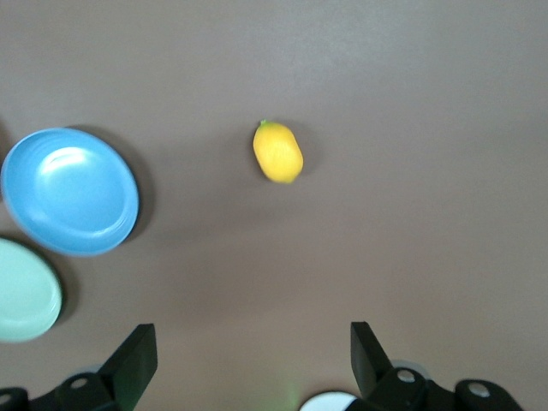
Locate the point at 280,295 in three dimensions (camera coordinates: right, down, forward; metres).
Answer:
(0.007, 0.155, 0.577)

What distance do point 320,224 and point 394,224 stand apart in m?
0.119

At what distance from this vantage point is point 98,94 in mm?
472

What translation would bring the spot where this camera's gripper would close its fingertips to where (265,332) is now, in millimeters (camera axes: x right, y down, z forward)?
(-10, 169, 438)

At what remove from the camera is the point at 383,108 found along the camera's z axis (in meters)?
0.476

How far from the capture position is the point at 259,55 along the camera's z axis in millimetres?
454

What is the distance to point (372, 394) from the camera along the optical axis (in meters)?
0.095

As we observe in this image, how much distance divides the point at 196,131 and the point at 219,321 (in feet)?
1.100

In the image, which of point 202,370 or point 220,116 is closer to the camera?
point 220,116

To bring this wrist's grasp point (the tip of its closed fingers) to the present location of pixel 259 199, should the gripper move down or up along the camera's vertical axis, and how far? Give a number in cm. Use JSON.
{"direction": "up", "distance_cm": 7.2}

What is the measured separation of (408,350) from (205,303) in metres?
0.385

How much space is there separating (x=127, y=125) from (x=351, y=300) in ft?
1.516

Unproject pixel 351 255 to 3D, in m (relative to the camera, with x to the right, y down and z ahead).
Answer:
(0.125, 0.081, 0.552)

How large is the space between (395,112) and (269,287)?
344 millimetres

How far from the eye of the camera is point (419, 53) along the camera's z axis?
1.482 ft

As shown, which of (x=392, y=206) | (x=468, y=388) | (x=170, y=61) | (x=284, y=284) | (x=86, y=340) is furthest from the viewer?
(x=86, y=340)

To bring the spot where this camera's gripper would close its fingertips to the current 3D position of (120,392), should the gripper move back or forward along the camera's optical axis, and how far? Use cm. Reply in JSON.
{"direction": "back", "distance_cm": 4.9}

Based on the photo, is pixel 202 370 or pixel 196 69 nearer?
pixel 196 69

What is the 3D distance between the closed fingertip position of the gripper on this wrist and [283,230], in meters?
0.375

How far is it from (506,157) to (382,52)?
25.0 centimetres

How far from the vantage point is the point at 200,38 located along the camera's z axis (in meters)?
0.448

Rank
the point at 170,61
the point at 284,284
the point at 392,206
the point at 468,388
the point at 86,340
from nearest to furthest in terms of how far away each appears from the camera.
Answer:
the point at 468,388, the point at 170,61, the point at 392,206, the point at 284,284, the point at 86,340

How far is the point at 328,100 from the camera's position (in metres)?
0.473

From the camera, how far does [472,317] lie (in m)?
0.590

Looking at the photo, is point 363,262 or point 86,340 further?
point 86,340

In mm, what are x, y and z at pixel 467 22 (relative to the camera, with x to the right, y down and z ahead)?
(256, -246, 439)

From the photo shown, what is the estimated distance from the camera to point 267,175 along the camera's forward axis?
1.579 ft
